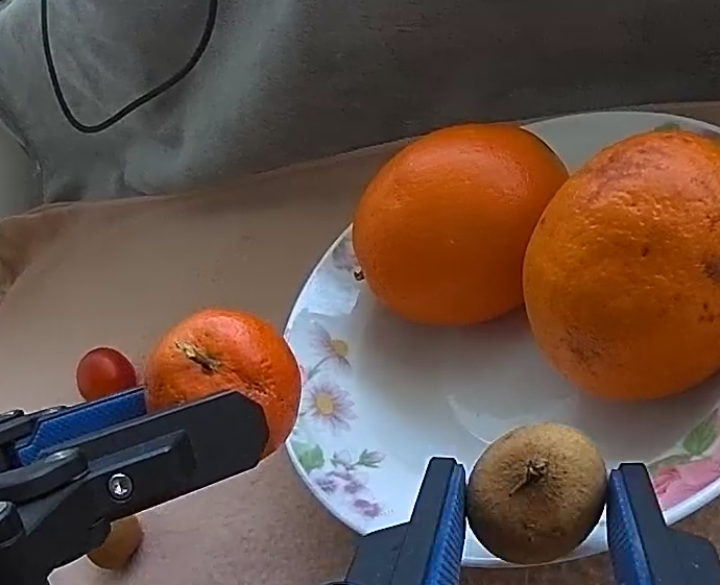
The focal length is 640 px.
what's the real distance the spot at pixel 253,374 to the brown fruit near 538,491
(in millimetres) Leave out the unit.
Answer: 74
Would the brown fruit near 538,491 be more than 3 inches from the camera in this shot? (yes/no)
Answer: yes
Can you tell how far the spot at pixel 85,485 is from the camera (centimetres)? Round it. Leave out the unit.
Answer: 11
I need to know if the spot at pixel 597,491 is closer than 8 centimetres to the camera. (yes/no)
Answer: no
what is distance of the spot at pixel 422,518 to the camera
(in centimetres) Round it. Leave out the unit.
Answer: 10
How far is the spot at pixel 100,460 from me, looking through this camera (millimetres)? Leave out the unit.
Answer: 121
